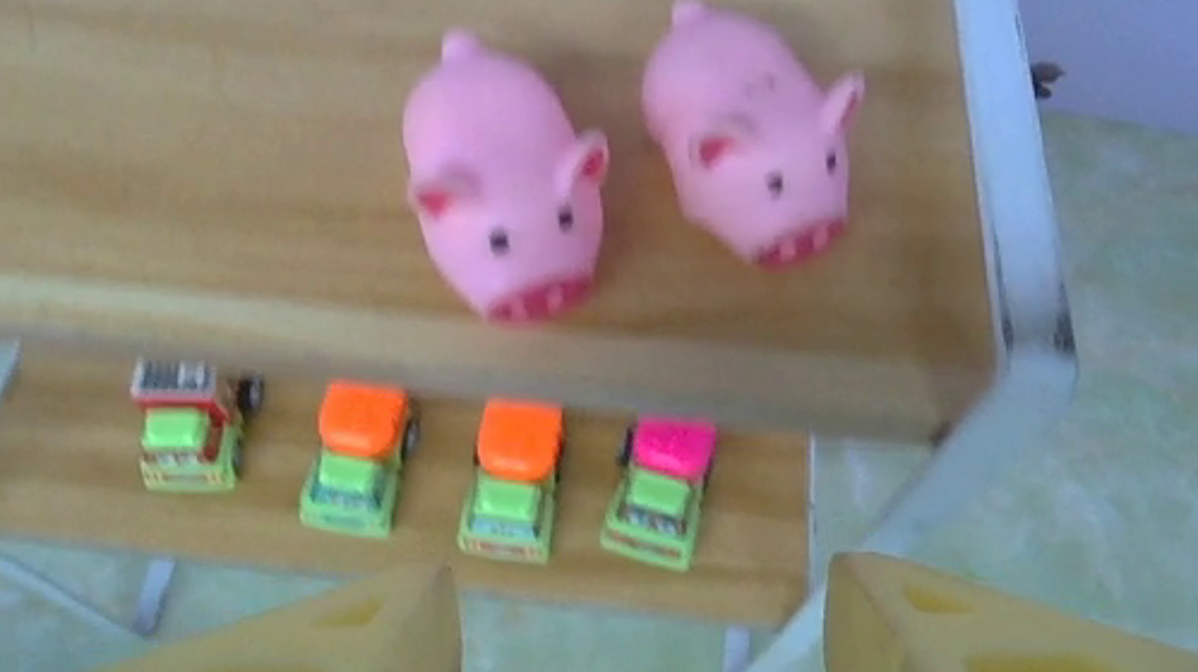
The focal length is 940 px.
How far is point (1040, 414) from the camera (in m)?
0.14
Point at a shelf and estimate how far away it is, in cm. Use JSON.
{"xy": [142, 20], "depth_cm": 19.8}
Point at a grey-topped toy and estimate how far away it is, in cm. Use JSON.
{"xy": [183, 418], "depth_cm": 29.9}
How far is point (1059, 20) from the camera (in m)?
0.58
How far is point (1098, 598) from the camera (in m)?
0.47
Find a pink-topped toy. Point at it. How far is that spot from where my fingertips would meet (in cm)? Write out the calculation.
Where the fingertips would meet: at (643, 602), depth ~ 9.3 cm
Pink-topped toy: at (668, 490), depth ~ 29.3 cm
Ahead = object depth - fingertip depth = 29.3 - 9.3 = 20.0 cm
Right of the fingertips ~ 1.2 cm
Down from the fingertips ~ 4.3 cm
Straight-line distance = sqrt(ahead**2 + right**2 + down**2) = sqrt(20.0**2 + 1.2**2 + 4.3**2) = 20.5 cm
